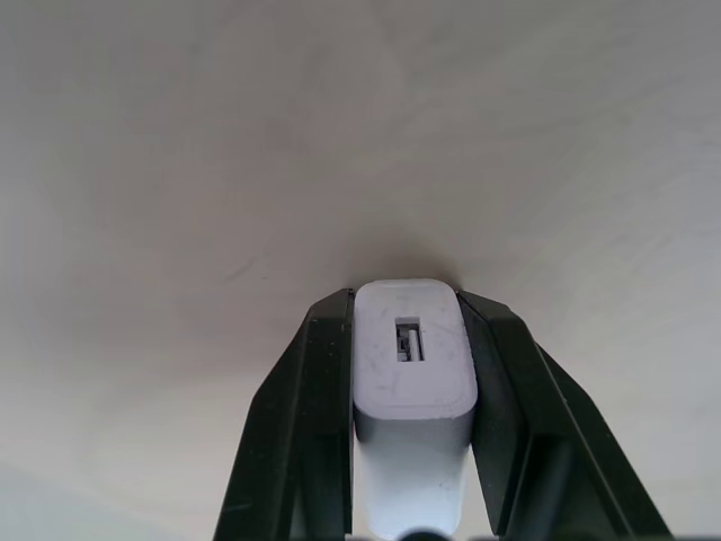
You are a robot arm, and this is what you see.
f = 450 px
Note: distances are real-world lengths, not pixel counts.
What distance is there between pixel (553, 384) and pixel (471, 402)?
14mm

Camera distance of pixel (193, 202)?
87mm

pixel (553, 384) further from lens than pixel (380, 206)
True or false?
False

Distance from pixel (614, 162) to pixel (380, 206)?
43mm

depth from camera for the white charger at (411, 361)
81mm

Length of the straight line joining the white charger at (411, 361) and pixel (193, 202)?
52mm

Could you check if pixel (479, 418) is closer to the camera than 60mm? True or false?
False

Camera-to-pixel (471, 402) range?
75mm

